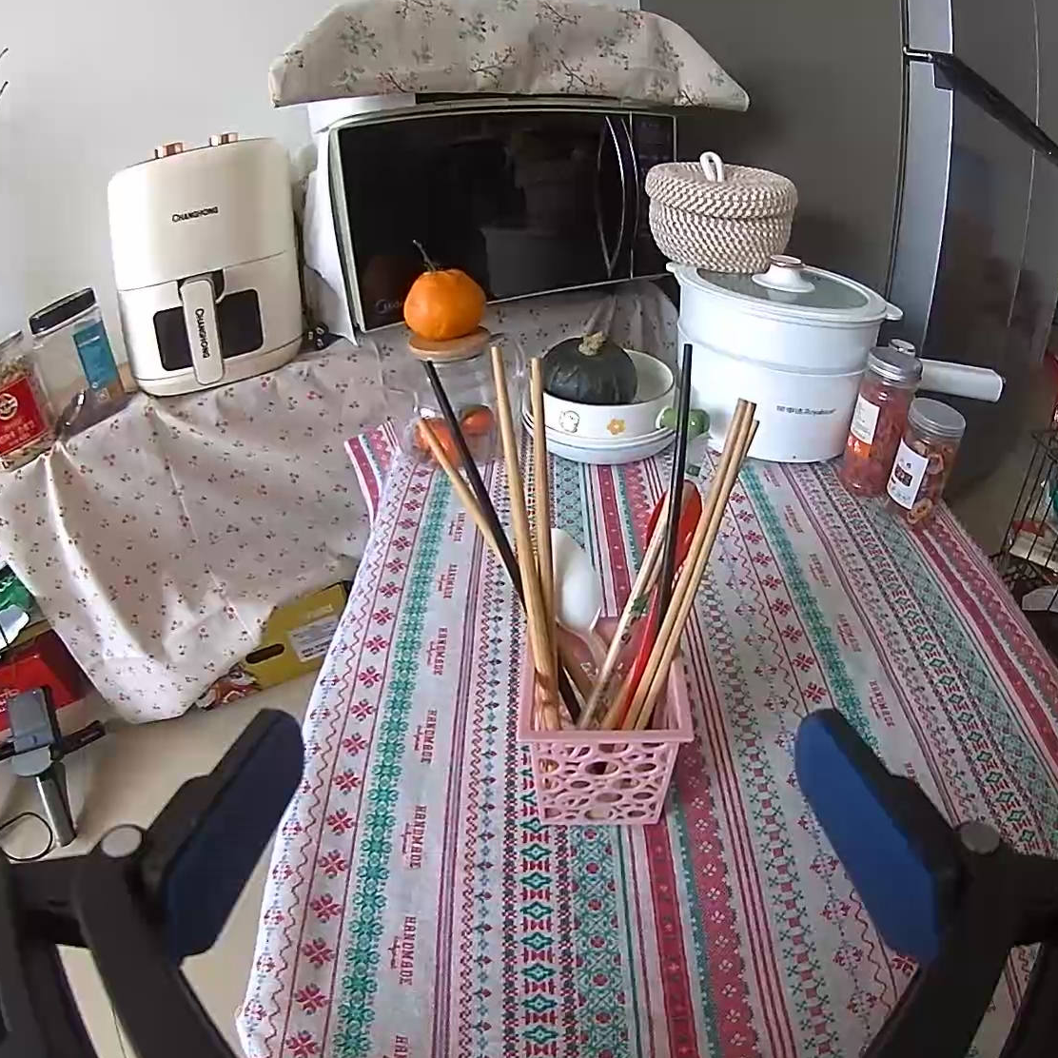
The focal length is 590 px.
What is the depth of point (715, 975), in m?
0.228
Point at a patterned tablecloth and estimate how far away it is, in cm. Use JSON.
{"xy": [764, 903], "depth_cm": 25.6}
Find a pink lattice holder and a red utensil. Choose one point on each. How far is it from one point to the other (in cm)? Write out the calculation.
Pink lattice holder: pixel (599, 772), depth: about 26.8 cm
Red utensil: pixel (691, 506), depth: about 27.3 cm
Offset across the image: about 13.5 cm
Depth offset = 27.3 - 26.8 = 0.5 cm
Distance = sqrt(offset across the image^2 + depth offset^2) = sqrt(13.5^2 + 0.5^2) = 13.5 cm
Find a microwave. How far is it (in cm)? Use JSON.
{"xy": [498, 208], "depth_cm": 59.4}
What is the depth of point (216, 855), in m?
0.069
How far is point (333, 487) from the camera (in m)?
0.723
